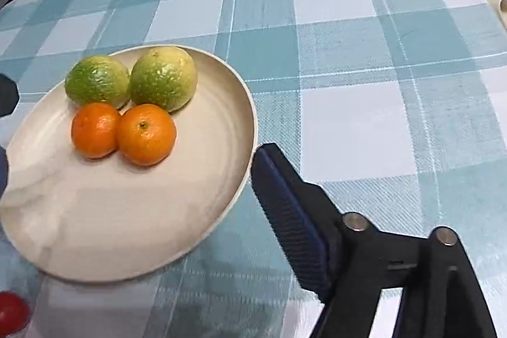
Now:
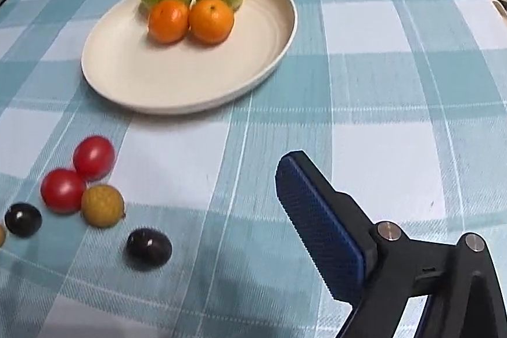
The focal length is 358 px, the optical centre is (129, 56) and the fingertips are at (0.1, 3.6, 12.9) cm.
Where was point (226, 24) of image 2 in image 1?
[163, 142]
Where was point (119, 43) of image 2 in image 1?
[47, 148]
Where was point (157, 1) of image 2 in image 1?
[83, 102]
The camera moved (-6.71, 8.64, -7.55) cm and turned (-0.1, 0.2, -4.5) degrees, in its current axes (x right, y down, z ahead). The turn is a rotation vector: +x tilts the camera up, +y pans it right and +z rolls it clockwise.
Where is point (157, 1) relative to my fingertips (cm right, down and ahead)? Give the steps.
In image 1: (83, 102)
Lens distortion: small
Corrected for the turn = (83, 102) rotated by (0.1, -0.2, 4.5) degrees = (78, 98)
Disparity in y = 98 - 1 = 97 px
Pixels from centre = 98 - 56 = 42 px
Depth = (focal length * move down - pixels from centre * move ahead) / disparity = (358 * 8.64 - 42 * (-7.55)) / 97 = (3093.12 - (-317.1)) / 97 = 3410.22 / 97 = 35.2 cm
Right of the camera = (x - centre x) * depth / focal length = (157 - 129) * 35.2 / 358 = 2.8 cm
Down from the camera = (y - centre y) * depth / focal length = (1 - 56) * 35.2 / 358 = -5.4 cm
Offset = (right, down, depth) - fingertips = (2.8, -5.4, 35.2) - (0.1, 3.6, 12.9) = (2.7, -9.0, 22.3) cm
Between the fingers? no
